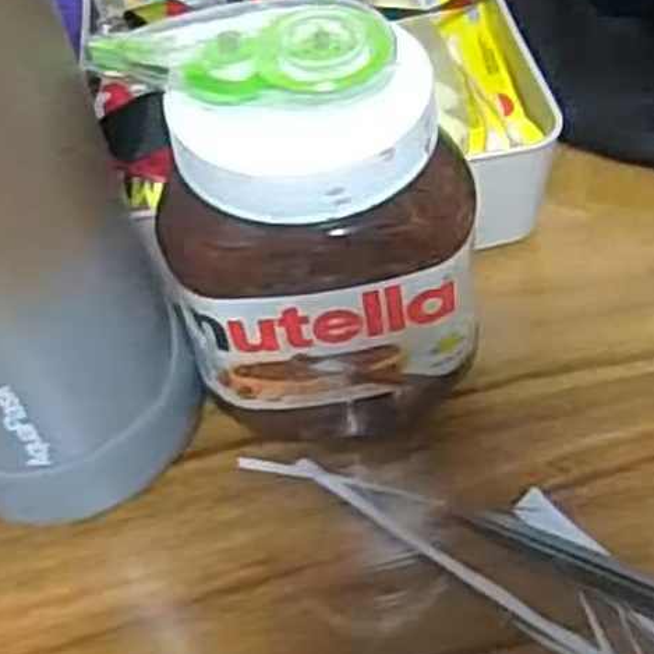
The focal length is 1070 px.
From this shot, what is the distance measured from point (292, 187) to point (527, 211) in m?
0.181

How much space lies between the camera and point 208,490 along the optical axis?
441 millimetres

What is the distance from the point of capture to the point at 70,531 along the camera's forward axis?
1.444 feet

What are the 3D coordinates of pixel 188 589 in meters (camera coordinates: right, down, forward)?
(-0.047, 0.092, 0.419)

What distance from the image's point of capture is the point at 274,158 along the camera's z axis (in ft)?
1.050

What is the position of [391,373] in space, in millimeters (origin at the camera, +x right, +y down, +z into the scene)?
(24, 16, 405)

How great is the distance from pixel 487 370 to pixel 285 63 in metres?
0.187

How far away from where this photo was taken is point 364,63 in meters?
0.326

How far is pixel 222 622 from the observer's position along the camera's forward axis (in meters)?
0.410

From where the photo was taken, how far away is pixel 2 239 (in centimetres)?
34.0

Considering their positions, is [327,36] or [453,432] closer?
[327,36]

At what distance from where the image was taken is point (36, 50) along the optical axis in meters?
0.305

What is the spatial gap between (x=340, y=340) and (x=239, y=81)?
10.2 centimetres

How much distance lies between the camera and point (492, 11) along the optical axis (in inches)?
19.92

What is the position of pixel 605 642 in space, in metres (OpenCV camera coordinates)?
(0.097, 0.109, 0.381)

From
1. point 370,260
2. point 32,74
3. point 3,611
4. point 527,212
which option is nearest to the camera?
point 32,74

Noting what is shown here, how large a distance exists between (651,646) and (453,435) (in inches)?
4.34

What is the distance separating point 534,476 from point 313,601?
3.79 inches

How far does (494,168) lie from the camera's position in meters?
0.463

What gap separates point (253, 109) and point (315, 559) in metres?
0.177

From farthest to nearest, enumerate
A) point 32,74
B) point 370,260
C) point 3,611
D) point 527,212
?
1. point 527,212
2. point 3,611
3. point 370,260
4. point 32,74

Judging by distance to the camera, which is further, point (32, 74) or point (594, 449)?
point (594, 449)
